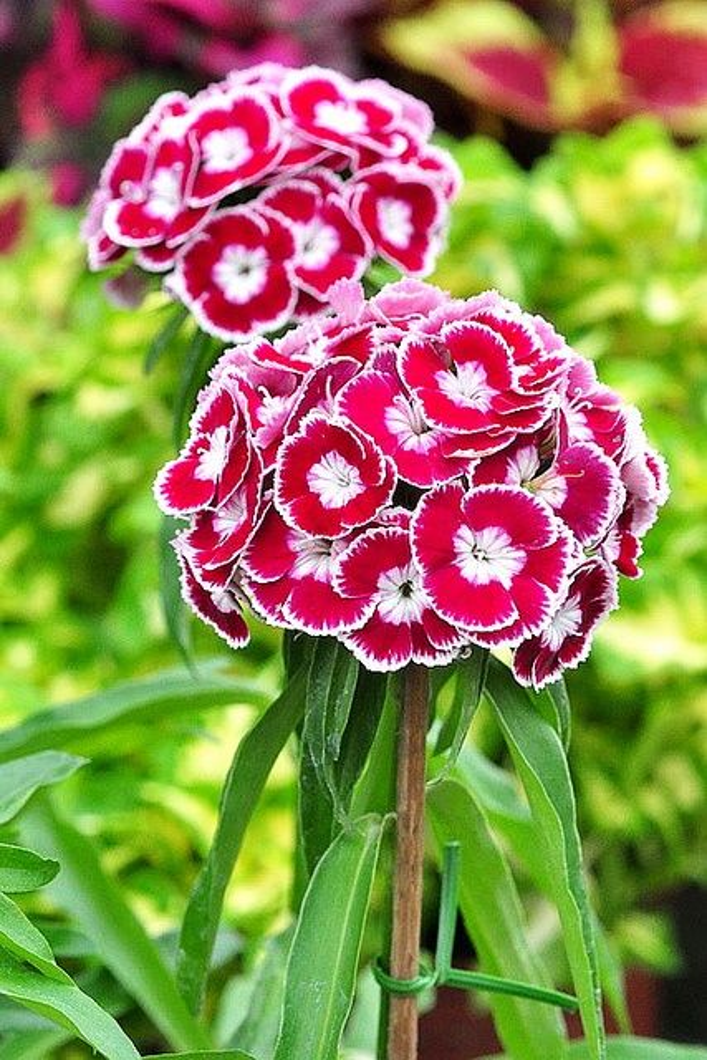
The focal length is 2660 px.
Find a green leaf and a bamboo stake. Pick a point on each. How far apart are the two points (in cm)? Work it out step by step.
Green leaf: pixel (230, 833), depth ~ 50.4 cm
Bamboo stake: pixel (408, 858), depth ~ 49.0 cm
Gap across the image ~ 3.3 cm
Depth gap = 50.4 - 49.0 = 1.4 cm
Distance = sqrt(gap across the image**2 + depth gap**2) = sqrt(3.3**2 + 1.4**2) = 3.6 cm
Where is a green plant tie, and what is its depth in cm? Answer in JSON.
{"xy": [446, 956], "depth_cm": 51.3}
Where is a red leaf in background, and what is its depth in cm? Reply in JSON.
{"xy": [515, 73], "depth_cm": 118.9}
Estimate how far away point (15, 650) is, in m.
0.875
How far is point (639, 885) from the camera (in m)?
0.930
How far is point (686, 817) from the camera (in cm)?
92.8
